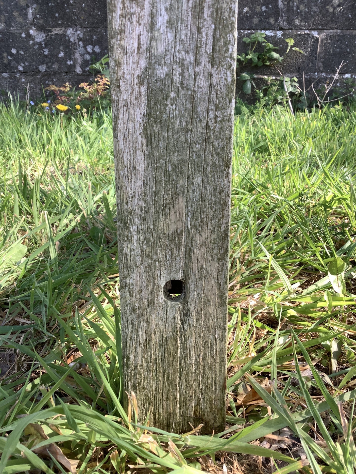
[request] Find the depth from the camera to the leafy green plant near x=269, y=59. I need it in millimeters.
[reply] Depth: 2240 mm.
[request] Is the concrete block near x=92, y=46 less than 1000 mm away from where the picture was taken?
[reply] nope
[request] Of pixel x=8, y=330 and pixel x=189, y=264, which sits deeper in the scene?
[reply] Looks like pixel x=8, y=330.
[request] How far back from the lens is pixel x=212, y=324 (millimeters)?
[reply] Around 916 mm.
